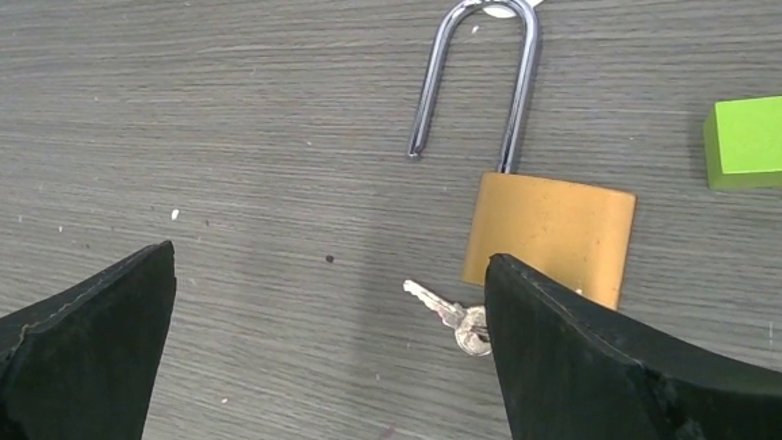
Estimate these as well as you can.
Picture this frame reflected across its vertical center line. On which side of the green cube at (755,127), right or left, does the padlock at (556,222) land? Right
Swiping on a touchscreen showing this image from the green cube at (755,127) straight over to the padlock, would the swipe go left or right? Left
